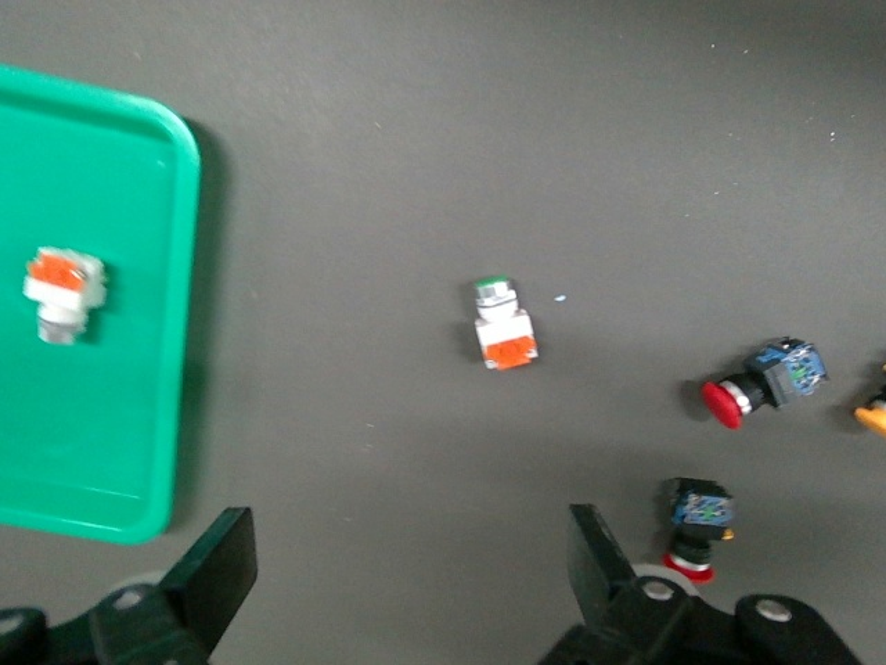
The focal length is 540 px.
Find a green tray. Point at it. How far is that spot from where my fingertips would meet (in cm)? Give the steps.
Where the fingertips would meet: at (413, 541), depth ≈ 16.4 cm
Green tray: at (100, 165), depth ≈ 37.3 cm
Forward = object depth - fingertip depth = 37.3 - 16.4 = 20.9 cm
Right of the fingertips ≈ -23.3 cm
Down from the fingertips ≈ -18.4 cm
Total distance = sqrt(forward^2 + right^2 + down^2) = sqrt(20.9^2 + (-23.3)^2 + (-18.4)^2) = 36.3 cm
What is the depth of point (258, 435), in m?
0.425
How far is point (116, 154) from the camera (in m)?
0.371
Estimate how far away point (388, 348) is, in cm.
40.8
